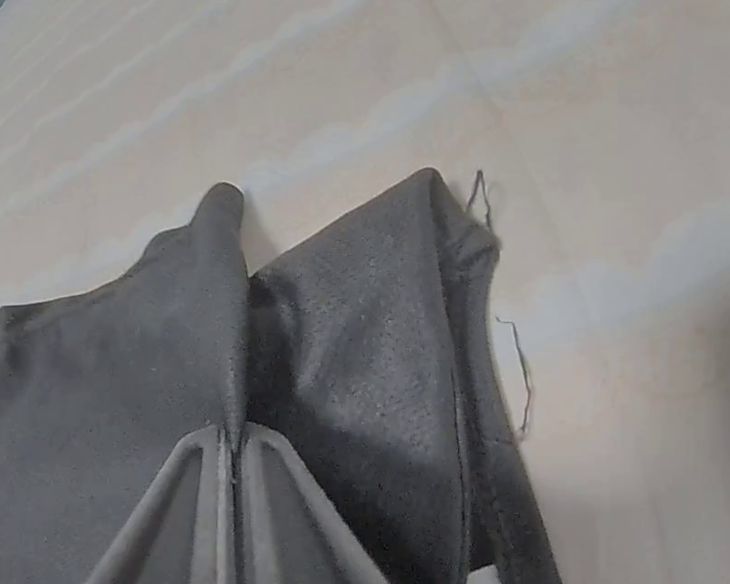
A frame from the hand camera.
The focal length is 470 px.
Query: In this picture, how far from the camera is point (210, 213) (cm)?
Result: Estimated at 15.0 cm.
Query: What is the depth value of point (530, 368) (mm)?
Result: It's about 108 mm away.
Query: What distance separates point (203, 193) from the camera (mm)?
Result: Roughly 172 mm from the viewpoint.
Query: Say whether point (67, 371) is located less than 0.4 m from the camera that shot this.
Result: yes
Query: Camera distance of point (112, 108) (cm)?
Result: The camera is 23.9 cm from point (112, 108).
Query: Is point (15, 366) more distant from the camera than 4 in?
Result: yes
